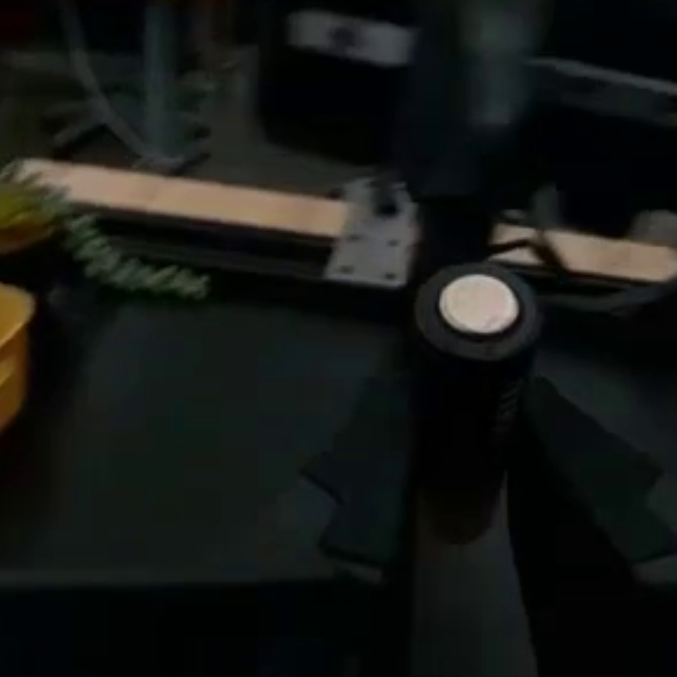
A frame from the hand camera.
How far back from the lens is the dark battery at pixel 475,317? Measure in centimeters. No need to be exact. 8
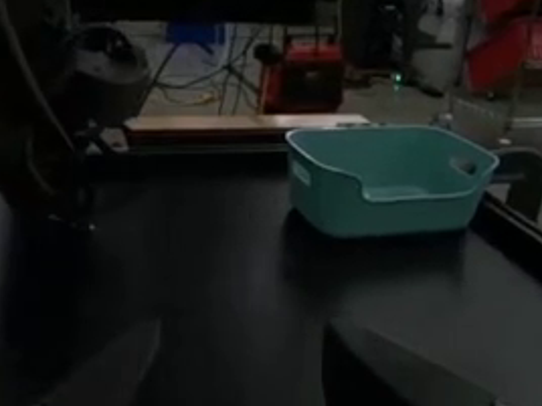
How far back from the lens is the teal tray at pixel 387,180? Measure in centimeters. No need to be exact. 59
